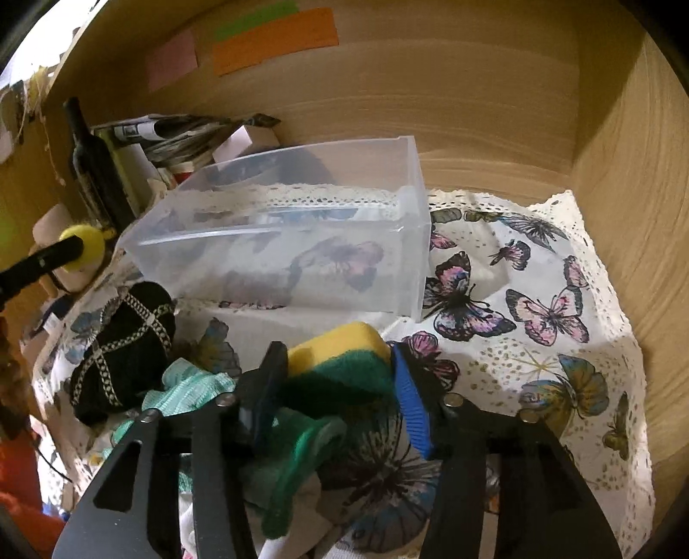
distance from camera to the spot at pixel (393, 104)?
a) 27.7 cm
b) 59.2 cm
a
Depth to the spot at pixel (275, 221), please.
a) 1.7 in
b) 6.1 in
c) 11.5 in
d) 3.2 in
c
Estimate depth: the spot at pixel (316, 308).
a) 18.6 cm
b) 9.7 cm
a
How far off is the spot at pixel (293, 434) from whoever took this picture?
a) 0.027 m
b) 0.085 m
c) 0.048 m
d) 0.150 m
b
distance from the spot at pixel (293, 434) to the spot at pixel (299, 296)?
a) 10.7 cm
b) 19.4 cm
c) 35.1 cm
a
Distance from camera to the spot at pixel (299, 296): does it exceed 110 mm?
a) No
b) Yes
b
